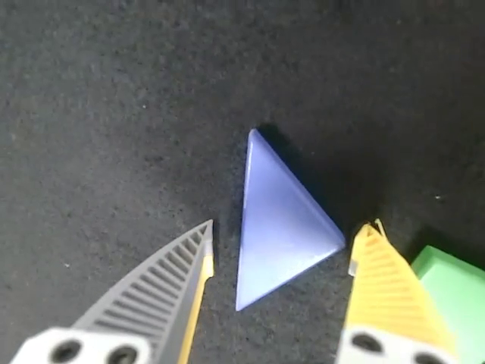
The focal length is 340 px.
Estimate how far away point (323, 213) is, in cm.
9.8
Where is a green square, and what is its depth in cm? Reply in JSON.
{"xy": [453, 282], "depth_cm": 9.7}
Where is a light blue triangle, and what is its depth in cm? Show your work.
Position in the image: (289, 234)
Opposite edges: (242, 219), (336, 227)
Size in the image = √((336 - 242)² + (227 - 219)²) = 94 px
Physical size ≈ 2.7 cm
Distance from the camera = focal length × physical size / size in the image = 340 × 2.7 / 94 = 9.8 cm
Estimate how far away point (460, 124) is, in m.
0.085
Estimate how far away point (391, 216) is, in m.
0.097
